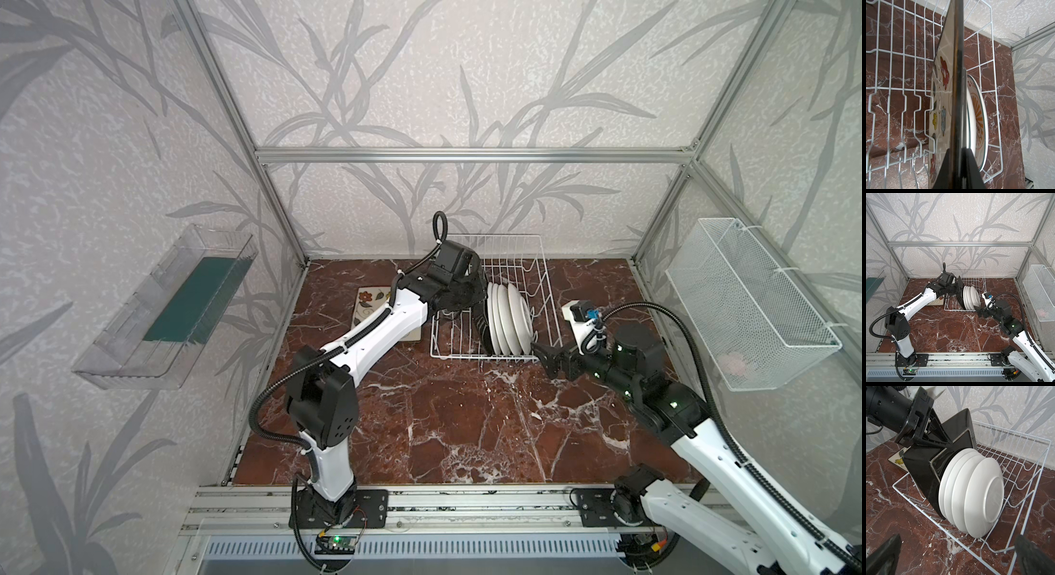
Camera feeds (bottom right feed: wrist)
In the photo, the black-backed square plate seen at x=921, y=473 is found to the left of the gripper.
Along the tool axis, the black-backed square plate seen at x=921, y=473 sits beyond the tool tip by 14.6 cm.
